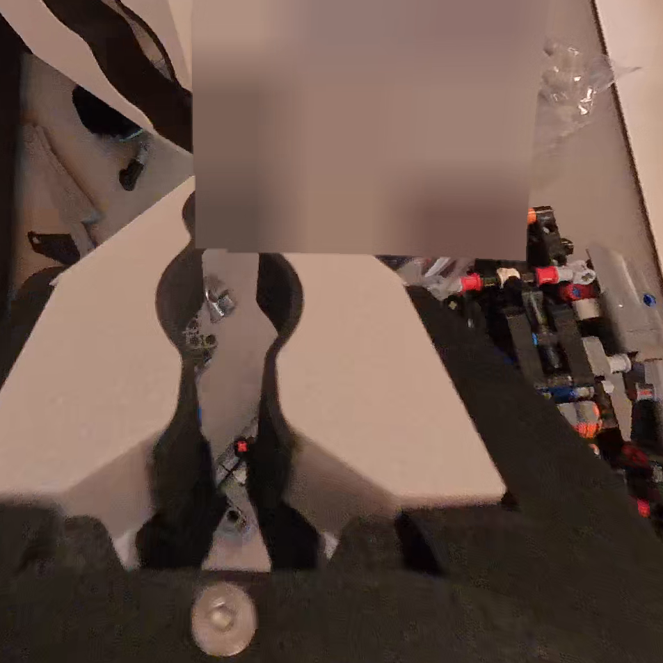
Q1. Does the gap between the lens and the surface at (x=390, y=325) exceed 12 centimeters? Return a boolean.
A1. False

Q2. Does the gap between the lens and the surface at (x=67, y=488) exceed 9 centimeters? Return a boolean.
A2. False

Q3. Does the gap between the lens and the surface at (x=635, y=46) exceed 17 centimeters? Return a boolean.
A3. True

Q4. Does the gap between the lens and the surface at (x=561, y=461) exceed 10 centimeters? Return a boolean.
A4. False

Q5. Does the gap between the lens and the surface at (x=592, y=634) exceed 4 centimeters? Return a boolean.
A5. True

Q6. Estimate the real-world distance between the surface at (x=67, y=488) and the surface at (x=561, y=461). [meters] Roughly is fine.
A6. 0.06 meters

